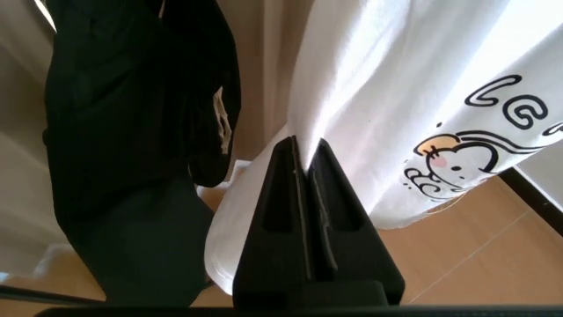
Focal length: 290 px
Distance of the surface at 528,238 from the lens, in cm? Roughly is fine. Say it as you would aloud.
one hundred twenty-two centimetres

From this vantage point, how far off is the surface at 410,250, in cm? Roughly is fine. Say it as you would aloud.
one hundred twenty centimetres

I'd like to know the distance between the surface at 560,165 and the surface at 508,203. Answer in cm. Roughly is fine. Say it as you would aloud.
twenty-six centimetres

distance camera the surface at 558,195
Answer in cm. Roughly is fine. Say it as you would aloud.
one hundred nineteen centimetres

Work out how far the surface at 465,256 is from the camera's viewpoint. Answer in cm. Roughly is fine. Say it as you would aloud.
one hundred eighteen centimetres

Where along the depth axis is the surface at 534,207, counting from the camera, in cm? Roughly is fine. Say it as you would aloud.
one hundred twenty-eight centimetres

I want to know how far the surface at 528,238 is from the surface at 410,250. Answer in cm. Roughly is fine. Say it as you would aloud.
fifty-two centimetres

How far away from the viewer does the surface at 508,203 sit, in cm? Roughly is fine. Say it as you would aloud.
one hundred thirty-one centimetres

